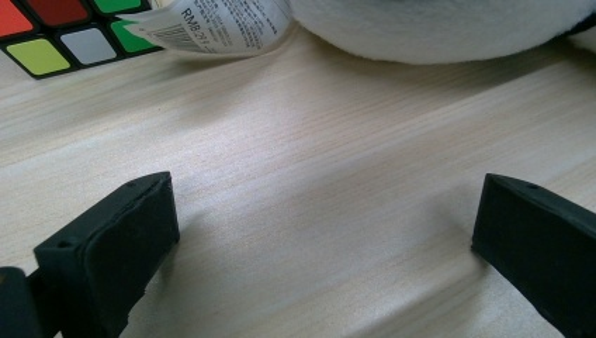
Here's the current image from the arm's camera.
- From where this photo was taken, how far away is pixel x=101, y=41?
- 11.9 centimeters
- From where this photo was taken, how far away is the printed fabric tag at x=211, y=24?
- 10.7 centimeters
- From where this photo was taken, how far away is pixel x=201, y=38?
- 11.0 centimeters
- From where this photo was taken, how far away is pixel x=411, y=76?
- 12.7 centimeters
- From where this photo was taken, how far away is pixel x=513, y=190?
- 7.1 centimeters
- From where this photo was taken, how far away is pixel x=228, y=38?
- 11.4 centimeters
